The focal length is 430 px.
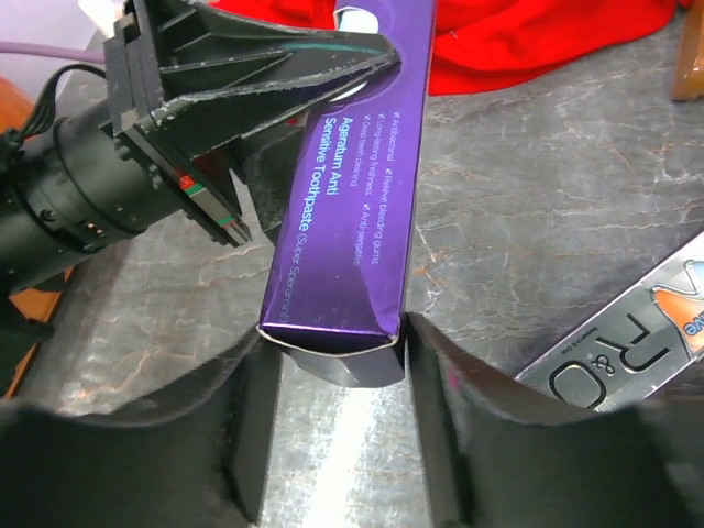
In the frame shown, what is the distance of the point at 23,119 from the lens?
338 millimetres

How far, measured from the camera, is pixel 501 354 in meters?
0.283

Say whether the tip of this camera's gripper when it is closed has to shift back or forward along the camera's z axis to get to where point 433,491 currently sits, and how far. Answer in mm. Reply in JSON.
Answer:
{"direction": "back", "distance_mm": 44}

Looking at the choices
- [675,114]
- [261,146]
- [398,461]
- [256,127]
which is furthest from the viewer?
[675,114]

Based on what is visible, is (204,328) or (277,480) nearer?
(277,480)

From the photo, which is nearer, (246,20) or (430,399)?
(430,399)

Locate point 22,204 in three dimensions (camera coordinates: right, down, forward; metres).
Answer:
(-0.135, -0.025, 0.175)

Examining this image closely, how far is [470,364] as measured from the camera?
9.8 centimetres

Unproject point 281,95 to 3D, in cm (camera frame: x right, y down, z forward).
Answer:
(-2.3, -5.6, 14.2)

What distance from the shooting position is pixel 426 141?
350mm

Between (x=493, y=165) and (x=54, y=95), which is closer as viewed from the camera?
(x=54, y=95)

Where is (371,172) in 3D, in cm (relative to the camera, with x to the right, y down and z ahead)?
(0.7, -2.9, 13.3)

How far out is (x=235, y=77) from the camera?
155 millimetres

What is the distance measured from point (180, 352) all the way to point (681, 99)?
0.420m

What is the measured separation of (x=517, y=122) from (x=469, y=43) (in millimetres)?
76

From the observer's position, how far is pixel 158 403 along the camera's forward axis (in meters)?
0.077

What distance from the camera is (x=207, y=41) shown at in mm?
172

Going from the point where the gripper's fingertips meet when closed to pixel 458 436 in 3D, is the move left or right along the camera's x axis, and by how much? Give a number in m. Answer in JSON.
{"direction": "right", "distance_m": 0.022}

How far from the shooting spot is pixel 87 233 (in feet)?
0.615

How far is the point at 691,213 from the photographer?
27.7 cm

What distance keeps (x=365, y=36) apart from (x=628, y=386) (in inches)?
8.37

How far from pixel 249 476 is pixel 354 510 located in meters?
0.213

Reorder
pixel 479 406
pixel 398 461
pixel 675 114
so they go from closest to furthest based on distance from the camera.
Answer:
pixel 479 406 → pixel 398 461 → pixel 675 114

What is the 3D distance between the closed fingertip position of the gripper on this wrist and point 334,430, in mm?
175

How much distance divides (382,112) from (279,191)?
7.0 centimetres

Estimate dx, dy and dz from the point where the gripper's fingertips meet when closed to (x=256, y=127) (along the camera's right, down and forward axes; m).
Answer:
(-0.030, -0.069, 0.000)

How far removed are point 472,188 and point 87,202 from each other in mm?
253
